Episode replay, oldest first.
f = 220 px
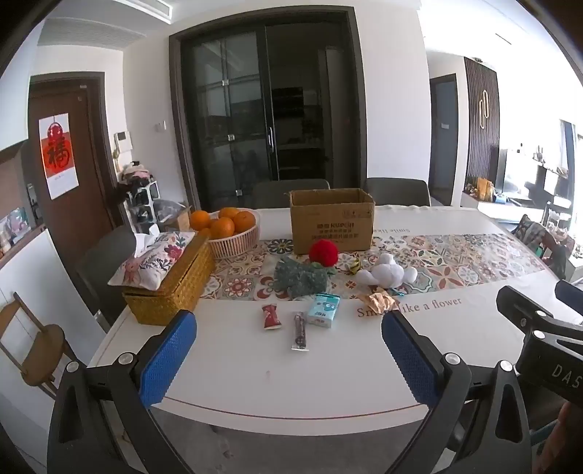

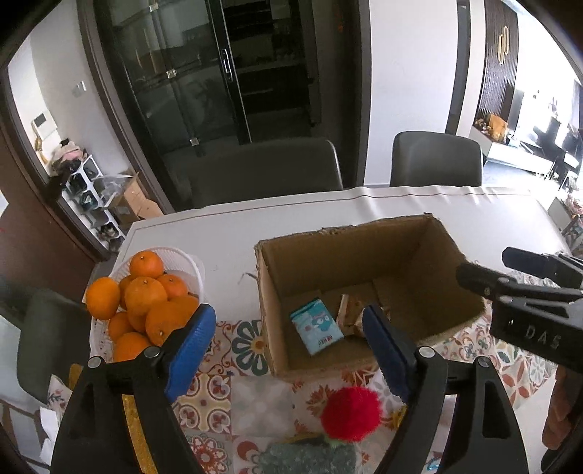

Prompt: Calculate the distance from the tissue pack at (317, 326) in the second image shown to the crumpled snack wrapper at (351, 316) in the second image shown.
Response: around 2.2in

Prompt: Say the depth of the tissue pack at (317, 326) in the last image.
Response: around 11.4in

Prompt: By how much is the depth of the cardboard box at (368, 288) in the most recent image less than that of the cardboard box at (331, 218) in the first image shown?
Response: 9.4in

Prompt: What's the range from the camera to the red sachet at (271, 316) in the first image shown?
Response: around 17.2in

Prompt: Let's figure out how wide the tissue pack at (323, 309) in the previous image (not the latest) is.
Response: around 2.0in

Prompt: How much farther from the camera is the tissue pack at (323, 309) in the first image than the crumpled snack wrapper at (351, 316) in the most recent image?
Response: 4.7in

